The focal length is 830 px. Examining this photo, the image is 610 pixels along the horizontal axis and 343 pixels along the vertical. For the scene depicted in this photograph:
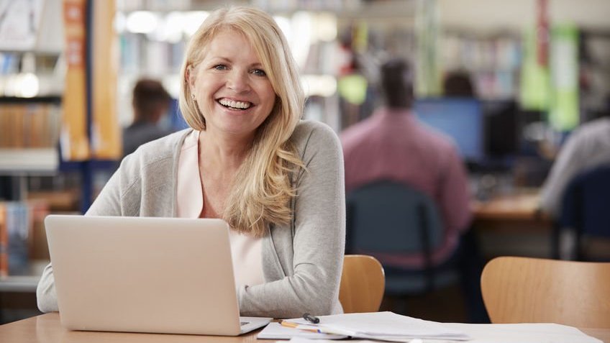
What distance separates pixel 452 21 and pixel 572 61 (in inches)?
57.2

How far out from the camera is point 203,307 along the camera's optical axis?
1271mm

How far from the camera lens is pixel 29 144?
11.6ft

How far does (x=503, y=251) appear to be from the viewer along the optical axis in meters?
4.19

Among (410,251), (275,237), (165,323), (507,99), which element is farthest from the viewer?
(507,99)

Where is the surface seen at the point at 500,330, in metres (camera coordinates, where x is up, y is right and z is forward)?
(-0.25, 0.31, 1.31)

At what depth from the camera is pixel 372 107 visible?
4.70 metres

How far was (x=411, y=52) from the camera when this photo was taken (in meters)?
4.84

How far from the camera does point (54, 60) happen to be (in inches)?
141

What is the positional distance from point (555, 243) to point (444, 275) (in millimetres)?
795

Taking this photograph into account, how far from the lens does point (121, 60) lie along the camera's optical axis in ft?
16.7

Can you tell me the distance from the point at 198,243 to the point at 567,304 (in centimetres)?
87

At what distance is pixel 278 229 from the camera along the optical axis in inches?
66.4

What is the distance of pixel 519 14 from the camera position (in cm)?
967

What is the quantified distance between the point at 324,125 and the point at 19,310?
2.66 m

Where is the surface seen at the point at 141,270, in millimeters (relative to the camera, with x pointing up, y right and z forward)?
(-152, -251, 1269)

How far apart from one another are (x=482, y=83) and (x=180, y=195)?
27.2 feet

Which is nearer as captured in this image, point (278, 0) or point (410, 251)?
point (410, 251)

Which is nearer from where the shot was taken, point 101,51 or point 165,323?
point 165,323

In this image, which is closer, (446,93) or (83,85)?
(83,85)

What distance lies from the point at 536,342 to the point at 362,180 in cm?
225

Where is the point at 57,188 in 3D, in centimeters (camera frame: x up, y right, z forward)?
(-10, -143, 480)

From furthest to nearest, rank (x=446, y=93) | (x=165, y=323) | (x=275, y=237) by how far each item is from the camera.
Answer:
1. (x=446, y=93)
2. (x=275, y=237)
3. (x=165, y=323)
